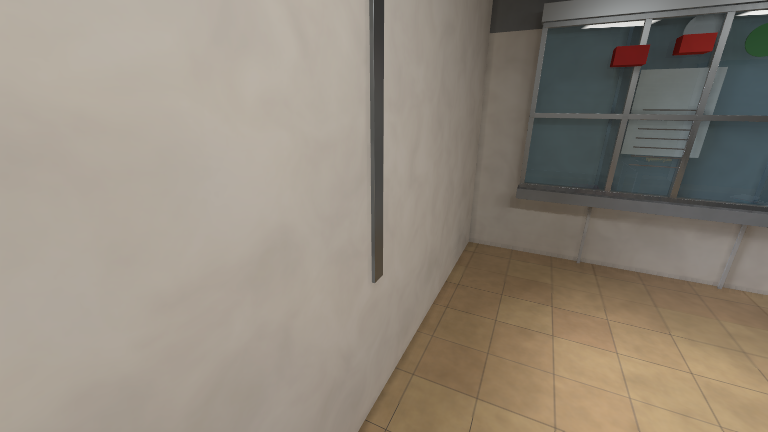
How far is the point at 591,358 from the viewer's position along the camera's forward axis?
2.411 metres

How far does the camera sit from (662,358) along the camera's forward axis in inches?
95.06

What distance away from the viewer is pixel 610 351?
248.1 centimetres

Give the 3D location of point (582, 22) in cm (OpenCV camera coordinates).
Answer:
(194.8, -189.9, 310.7)

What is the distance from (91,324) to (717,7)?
4.449m

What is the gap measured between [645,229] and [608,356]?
186.4cm

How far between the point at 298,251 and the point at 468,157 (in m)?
2.884

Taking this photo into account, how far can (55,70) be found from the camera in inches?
19.96

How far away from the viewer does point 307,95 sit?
1.045 m

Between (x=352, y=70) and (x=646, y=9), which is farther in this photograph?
(x=646, y=9)

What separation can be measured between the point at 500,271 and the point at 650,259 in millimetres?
1677

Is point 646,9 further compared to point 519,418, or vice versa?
point 646,9

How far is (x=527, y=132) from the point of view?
3.606 metres

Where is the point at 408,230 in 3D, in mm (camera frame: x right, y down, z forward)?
(165, 98, 2133)

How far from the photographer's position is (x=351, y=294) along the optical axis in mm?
1531

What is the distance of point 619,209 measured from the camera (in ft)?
10.964

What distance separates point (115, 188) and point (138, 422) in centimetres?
52.5

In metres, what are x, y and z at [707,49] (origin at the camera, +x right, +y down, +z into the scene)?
(2.738, -1.409, 2.680)

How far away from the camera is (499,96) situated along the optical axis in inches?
148.63

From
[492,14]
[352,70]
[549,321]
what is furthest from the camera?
[492,14]

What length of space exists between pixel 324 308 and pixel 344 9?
1.160 meters

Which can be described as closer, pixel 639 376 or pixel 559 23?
pixel 639 376

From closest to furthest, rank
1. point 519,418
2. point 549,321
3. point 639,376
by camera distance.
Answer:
point 519,418
point 639,376
point 549,321
